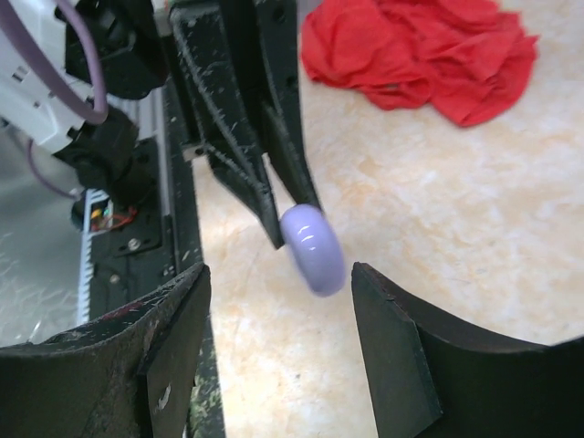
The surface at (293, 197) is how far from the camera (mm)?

211

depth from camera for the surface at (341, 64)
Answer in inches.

20.9

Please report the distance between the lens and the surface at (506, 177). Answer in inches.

17.4

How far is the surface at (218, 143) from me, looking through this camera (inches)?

8.0

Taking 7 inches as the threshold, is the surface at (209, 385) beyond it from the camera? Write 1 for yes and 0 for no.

1

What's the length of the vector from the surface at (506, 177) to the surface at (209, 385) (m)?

0.433

